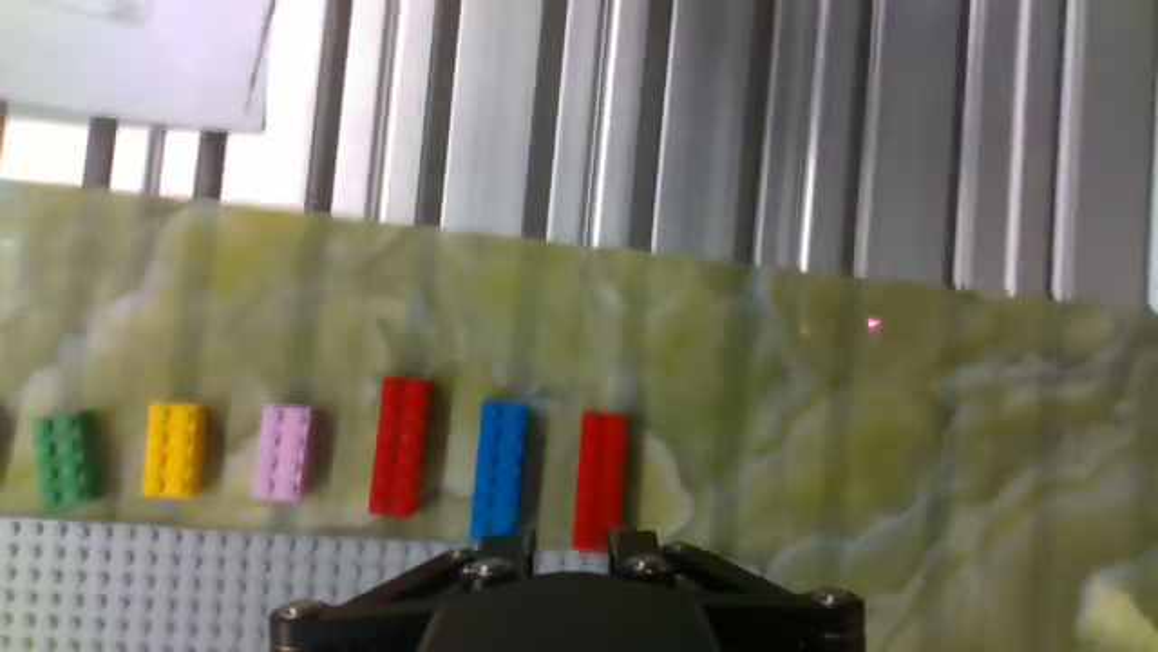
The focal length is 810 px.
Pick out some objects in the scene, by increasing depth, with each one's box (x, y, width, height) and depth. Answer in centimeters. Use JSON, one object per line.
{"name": "green toy brick", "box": [33, 413, 67, 96], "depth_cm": 27.5}
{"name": "yellow toy brick", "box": [143, 402, 63, 98], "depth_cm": 27.7}
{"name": "pink toy brick", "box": [252, 404, 61, 99], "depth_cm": 27.9}
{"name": "gray studded baseplate", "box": [0, 518, 606, 134], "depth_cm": 28.1}
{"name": "red toy brick", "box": [369, 379, 62, 139], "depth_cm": 28.1}
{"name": "blue toy brick", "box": [470, 400, 58, 140], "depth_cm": 28.4}
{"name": "red toy brick", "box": [572, 413, 56, 139], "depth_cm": 28.6}

